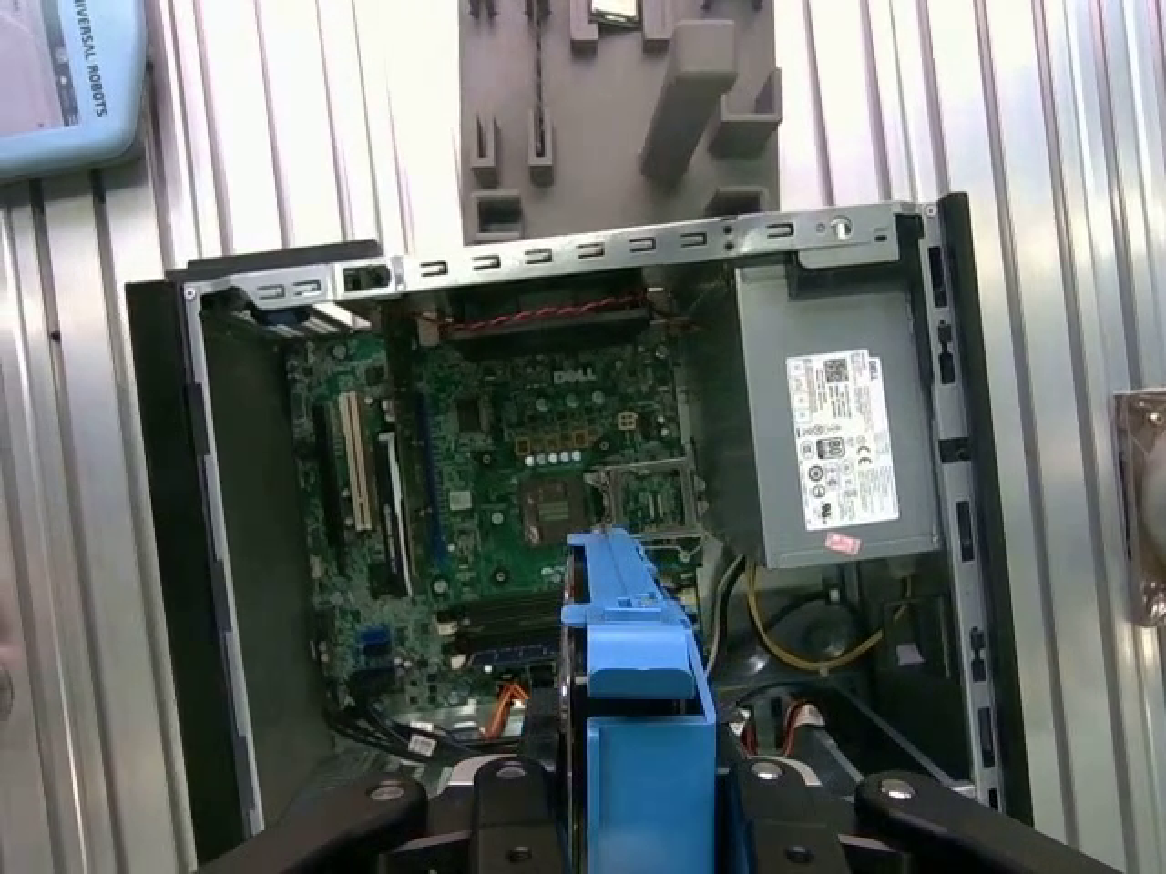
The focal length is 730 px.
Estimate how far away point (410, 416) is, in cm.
41.4
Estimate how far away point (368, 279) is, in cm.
30.2
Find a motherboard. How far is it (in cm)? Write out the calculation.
Pixel: (450, 465)
Edges: (309, 530), (695, 493)
Size in pixels = √((695 − 309)² + (530 − 493)²) = 388 px
True size ≈ 24.4 cm
Depth = focal length × true size / size in pixels = 730 × 24.4 / 388 = 45.9 cm
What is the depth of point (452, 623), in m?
0.442
